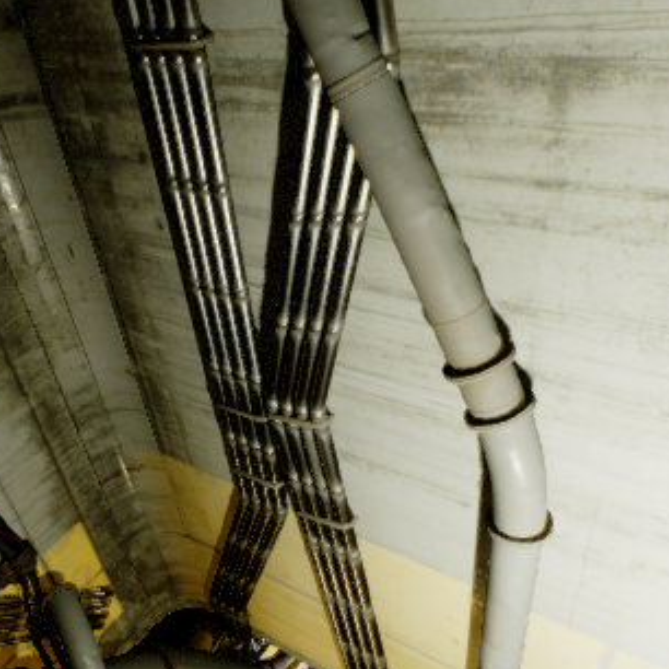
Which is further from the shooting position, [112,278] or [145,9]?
[112,278]

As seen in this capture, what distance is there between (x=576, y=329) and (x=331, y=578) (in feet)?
8.96

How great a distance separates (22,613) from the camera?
5.04 m

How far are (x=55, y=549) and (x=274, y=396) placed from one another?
263 cm

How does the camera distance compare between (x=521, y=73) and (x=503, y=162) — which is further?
(x=503, y=162)

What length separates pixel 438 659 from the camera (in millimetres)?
4993

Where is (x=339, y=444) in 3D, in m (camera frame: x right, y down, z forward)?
(0.02, 0.70, 4.32)

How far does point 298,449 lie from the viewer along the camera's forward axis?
4.32 metres

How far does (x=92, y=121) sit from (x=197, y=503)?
10.4 ft

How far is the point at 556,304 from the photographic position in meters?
3.10

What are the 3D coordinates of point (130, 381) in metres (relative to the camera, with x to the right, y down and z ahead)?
(-1.59, 0.38, 5.24)

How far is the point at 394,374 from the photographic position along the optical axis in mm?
3778

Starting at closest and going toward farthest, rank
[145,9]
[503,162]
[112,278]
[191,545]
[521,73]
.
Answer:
[521,73]
[503,162]
[145,9]
[112,278]
[191,545]

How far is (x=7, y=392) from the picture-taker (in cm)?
468

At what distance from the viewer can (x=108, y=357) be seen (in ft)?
16.9

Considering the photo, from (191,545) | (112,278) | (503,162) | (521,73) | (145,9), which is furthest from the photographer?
(191,545)

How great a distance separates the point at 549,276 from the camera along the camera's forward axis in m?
3.05

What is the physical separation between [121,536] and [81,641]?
47.4 inches

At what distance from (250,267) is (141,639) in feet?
15.0

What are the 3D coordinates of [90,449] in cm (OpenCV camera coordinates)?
(-200, 95, 545)

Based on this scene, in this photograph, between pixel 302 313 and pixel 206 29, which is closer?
pixel 206 29

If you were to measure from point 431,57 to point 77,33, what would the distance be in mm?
1959

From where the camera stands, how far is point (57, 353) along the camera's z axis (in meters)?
4.98
